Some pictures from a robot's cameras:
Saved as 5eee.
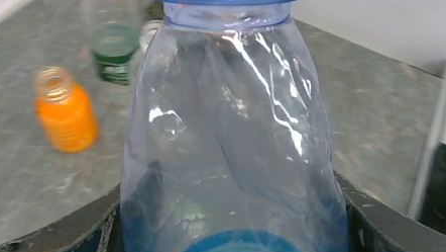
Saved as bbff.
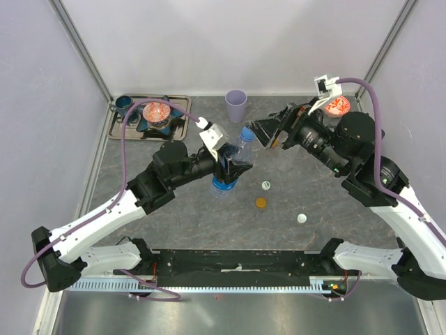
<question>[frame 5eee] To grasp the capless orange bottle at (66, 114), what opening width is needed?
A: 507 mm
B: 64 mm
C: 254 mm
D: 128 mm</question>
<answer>B: 64 mm</answer>
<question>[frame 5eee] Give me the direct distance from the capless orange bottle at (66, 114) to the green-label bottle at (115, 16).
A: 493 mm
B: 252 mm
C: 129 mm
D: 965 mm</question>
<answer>C: 129 mm</answer>
